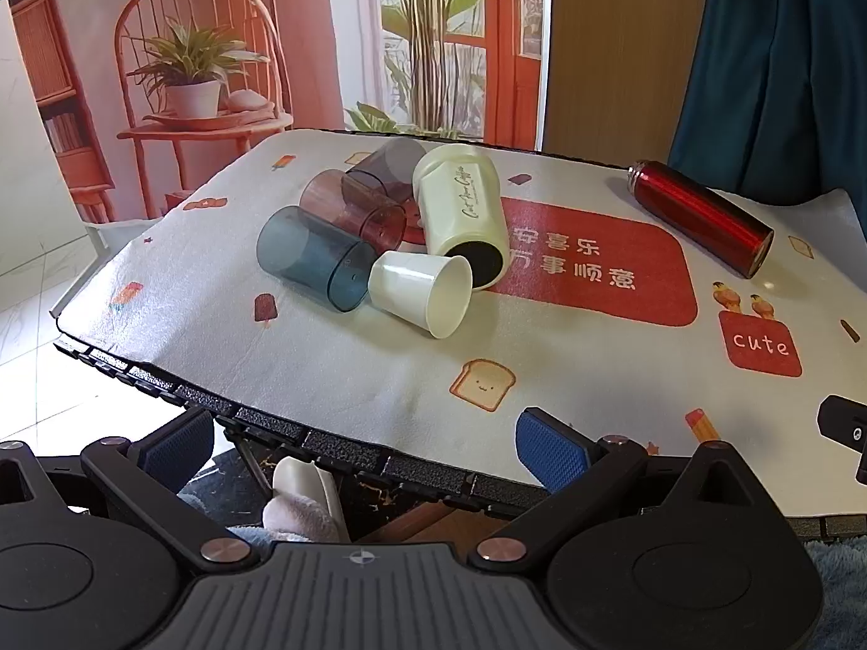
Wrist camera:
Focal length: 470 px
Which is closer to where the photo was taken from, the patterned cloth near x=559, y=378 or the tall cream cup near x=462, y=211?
the patterned cloth
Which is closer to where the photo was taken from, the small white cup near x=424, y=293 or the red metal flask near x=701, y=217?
the small white cup
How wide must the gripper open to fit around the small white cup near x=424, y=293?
around 5.5 cm
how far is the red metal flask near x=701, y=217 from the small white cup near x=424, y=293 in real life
around 34.7 cm
